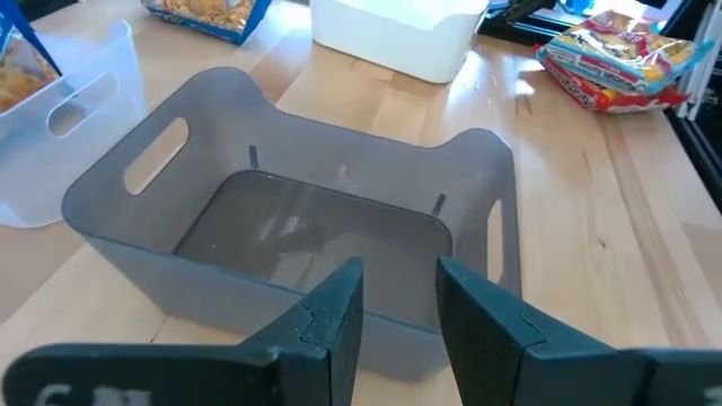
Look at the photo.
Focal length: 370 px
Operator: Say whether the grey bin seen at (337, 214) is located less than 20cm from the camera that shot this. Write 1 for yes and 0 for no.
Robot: 0
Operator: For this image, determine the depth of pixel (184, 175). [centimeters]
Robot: 22.7cm
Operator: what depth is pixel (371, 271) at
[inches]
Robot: 9.5in
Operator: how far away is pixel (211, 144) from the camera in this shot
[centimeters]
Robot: 24.7cm
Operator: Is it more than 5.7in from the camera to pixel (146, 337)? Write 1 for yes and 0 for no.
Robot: 1
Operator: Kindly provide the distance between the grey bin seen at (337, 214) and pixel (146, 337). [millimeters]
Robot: 139mm
